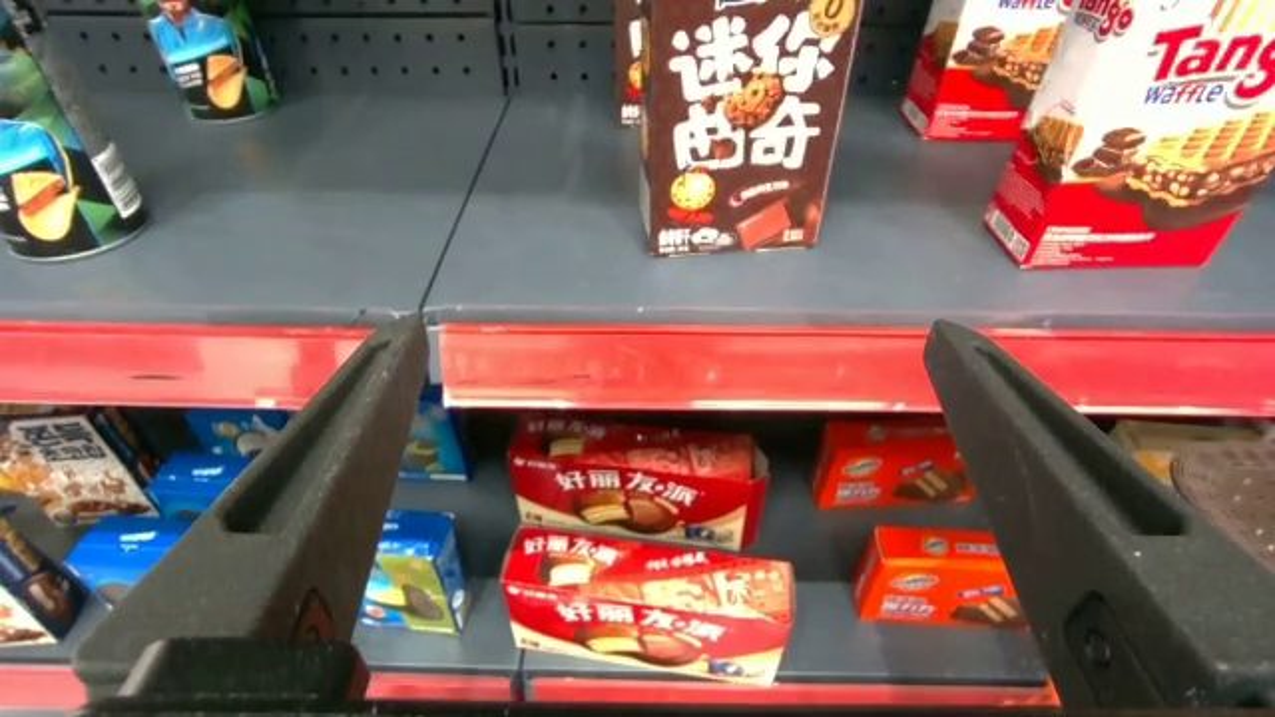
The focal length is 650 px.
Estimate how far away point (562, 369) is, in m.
0.30
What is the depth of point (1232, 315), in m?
0.29
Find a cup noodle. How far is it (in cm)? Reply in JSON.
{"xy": [1144, 152], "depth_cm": 28.9}
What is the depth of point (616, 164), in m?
0.42
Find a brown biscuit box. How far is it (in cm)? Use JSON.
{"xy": [746, 58], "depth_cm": 27.4}
